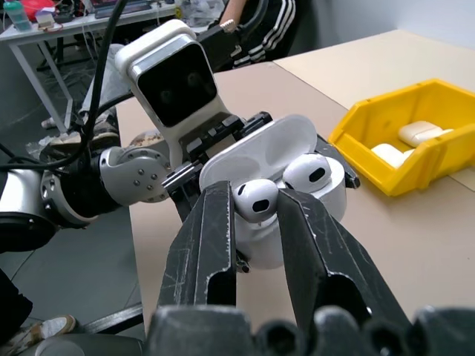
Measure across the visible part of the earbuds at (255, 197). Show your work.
Actual span ~ 1.6 cm
Opposite edges: (255, 179), (255, 222)
Apparent span = 222 - 179 = 43 px
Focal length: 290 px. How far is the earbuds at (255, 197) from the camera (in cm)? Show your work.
Depth = focal length * actual span / apparent span = 290 * 1.6 / 43 = 10.8 cm
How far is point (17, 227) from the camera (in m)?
0.24
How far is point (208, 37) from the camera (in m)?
0.17
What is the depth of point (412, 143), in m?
0.38
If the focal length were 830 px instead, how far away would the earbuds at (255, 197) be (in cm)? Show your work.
Depth = focal length * actual span / apparent span = 830 * 1.6 / 43 = 30.9 cm
